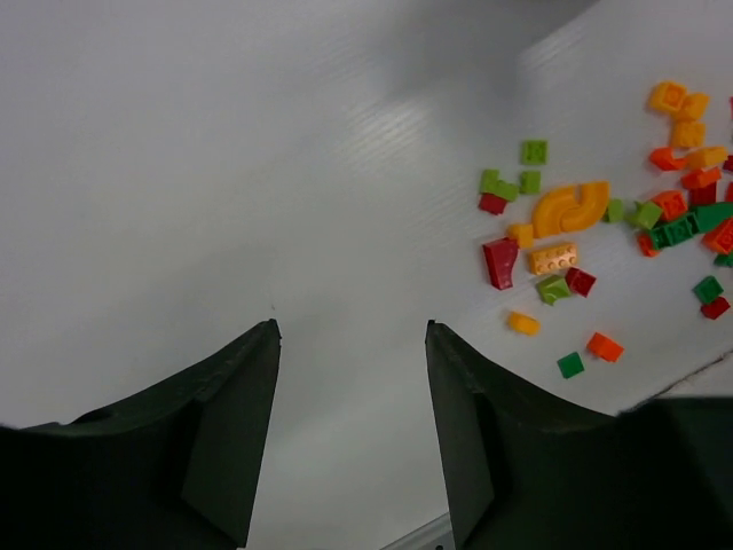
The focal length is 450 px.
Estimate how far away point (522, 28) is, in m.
0.29
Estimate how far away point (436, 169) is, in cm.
30.0
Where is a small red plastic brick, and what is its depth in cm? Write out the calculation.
Position in the image: (502, 251)
Endpoints: (498, 240), (510, 287)
Span in pixels = sqrt((510 - 498)**2 + (287 - 240)**2) = 49 px
True span ~ 3.3 cm
Distance from the camera = focal length * true span / span in pixels = 450 * 3.3 / 49 = 30.3 cm
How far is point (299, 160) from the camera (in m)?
0.29
